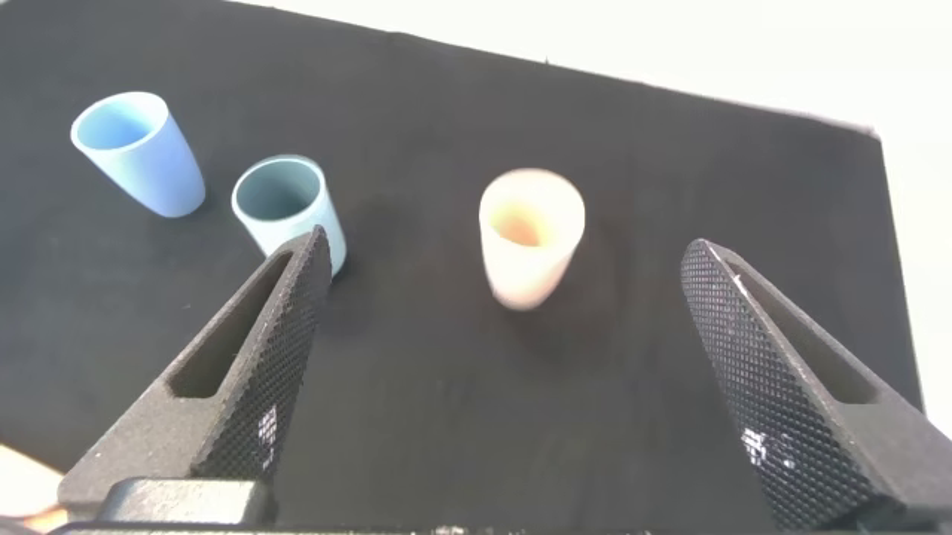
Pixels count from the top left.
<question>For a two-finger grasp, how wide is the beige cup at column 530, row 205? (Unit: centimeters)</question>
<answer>7.1 centimeters.</answer>
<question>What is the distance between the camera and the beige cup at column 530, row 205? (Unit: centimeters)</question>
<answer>40.2 centimeters.</answer>
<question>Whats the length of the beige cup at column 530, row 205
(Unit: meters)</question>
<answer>0.122 meters.</answer>
